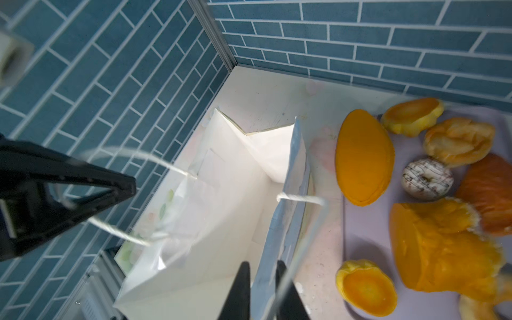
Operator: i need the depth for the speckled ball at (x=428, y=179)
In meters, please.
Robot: 0.32 m
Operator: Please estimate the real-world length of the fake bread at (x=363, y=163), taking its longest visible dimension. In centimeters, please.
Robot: 16 cm
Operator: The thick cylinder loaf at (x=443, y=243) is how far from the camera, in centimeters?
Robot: 23 cm
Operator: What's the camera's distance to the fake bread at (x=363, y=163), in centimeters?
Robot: 33 cm
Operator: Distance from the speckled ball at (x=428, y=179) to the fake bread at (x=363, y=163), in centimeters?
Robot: 11 cm
